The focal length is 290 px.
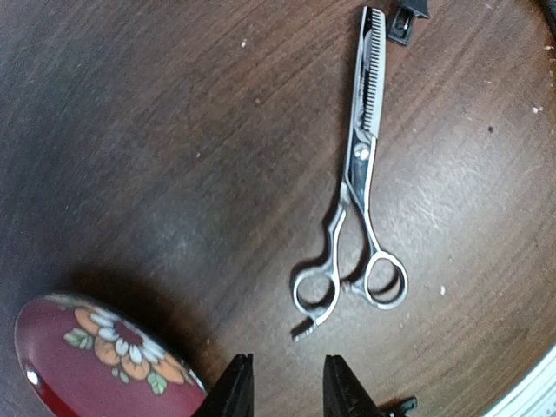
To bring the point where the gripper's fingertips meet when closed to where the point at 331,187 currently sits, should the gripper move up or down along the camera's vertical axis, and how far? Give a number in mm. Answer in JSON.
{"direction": "up", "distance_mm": 67}

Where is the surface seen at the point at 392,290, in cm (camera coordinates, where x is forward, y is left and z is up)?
(14.3, -5.6, -3.8)

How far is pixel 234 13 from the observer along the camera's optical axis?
11.2 centimetres

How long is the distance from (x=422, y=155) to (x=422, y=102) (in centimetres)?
2.6

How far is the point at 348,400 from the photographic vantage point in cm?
6.4

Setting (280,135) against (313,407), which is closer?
(280,135)

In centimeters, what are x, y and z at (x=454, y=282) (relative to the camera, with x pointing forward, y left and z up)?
(14.3, -9.5, -3.7)

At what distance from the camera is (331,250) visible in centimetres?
13.7

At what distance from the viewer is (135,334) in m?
0.134

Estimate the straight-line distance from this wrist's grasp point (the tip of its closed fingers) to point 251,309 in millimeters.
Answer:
54

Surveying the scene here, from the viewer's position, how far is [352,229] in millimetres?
135

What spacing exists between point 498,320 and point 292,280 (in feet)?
0.470

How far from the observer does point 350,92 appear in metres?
0.121

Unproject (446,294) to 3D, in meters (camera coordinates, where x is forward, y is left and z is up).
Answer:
(0.144, -0.091, -0.043)

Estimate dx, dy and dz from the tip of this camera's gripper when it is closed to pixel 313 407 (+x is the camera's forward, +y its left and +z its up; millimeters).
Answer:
(68, -17, -69)

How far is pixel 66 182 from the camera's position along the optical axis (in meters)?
0.127

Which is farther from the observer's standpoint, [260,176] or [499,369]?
[499,369]

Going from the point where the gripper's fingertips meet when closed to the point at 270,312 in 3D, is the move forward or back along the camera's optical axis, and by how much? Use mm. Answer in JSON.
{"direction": "forward", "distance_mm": 51}

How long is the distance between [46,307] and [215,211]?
0.123m

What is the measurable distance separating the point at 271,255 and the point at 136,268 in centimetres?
7.2

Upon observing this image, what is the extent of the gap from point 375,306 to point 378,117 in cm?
9.4

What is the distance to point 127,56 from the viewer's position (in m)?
0.114

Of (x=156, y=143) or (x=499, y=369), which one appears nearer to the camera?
(x=156, y=143)

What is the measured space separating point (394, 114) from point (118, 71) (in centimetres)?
13.5

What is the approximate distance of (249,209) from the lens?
13.2cm
